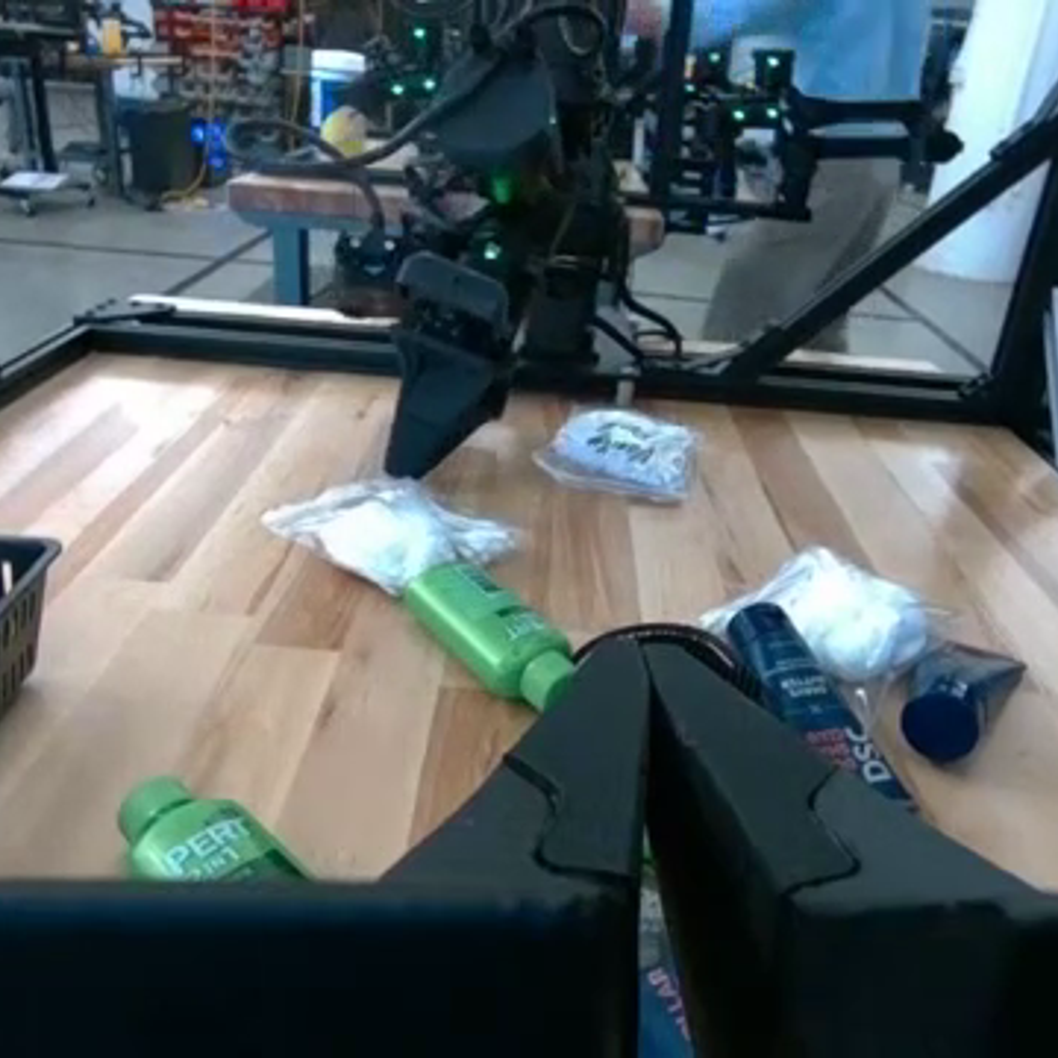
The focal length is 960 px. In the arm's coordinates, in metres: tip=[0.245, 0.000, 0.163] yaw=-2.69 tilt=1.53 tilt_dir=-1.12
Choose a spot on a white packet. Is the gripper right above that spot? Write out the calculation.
White packet: pixel (377, 527)
Going straight down, the gripper lands: below the image
Offset right in the image: about -0.090 m
Offset up in the image: about 0.349 m
Image right, in the arm's axes = (cos(yaw), sin(yaw)) = (cos(-2.69), sin(-2.69)) = (-0.900, -0.436)
Image up, in the arm's axes = (-sin(yaw), cos(yaw)) = (0.436, -0.900)
Move = offset right * image right + offset up * image up = -0.090 * (-0.900, -0.436) + 0.349 * (0.436, -0.900) = (0.233, -0.275) m
New position = tip + move = (0.245, 0.000) + (0.233, -0.275) = (0.478, -0.275) m
Distance to move = sqrt(0.233^2 + (-0.275)^2) = 0.360 m
Lined up (within 0.02 m)? 0.360 >= 0.02, so no
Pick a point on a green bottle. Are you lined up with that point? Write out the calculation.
Green bottle: pixel (489, 630)
Going straight down, the gripper lands: below the image
Offset right in the image: about -0.027 m
Offset up in the image: about 0.252 m
Image right, in the arm's axes = (cos(yaw), sin(yaw)) = (cos(-2.69), sin(-2.69)) = (-0.900, -0.436)
Image up, in the arm's axes = (-sin(yaw), cos(yaw)) = (0.436, -0.900)
Move = offset right * image right + offset up * image up = -0.027 * (-0.900, -0.436) + 0.252 * (0.436, -0.900) = (0.134, -0.215) m
New position = tip + move = (0.245, 0.000) + (0.134, -0.215) = (0.379, -0.215) m
Distance to move = sqrt(0.134^2 + (-0.215)^2) = 0.253 m
Lined up (within 0.02 m)? 0.253 >= 0.02, so no
